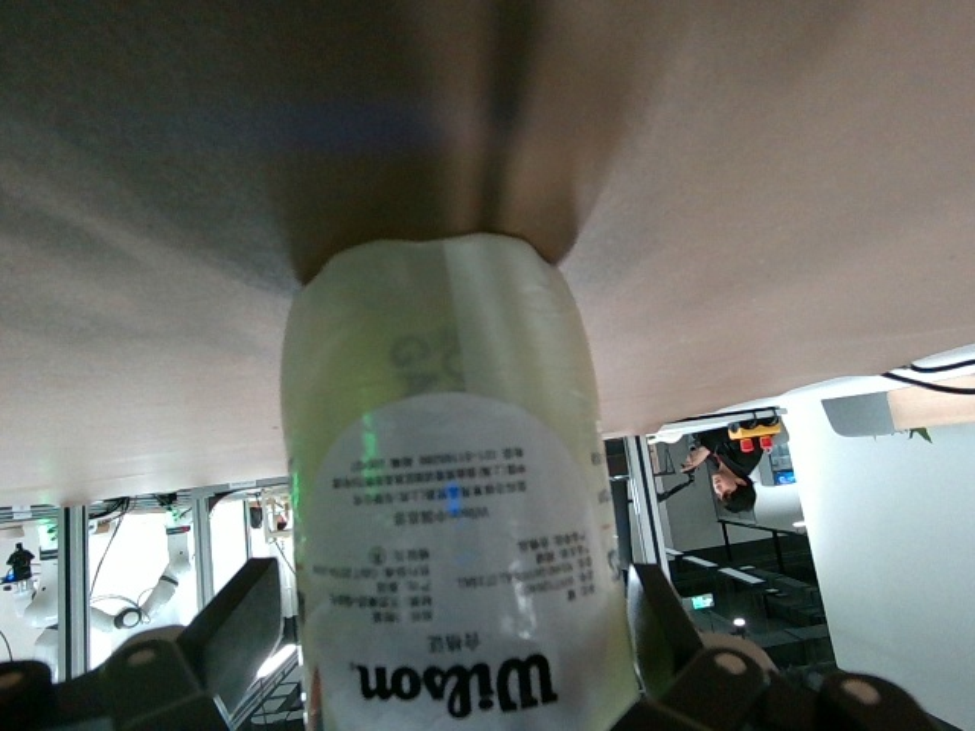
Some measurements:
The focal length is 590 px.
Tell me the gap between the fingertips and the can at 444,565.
About 71 millimeters.
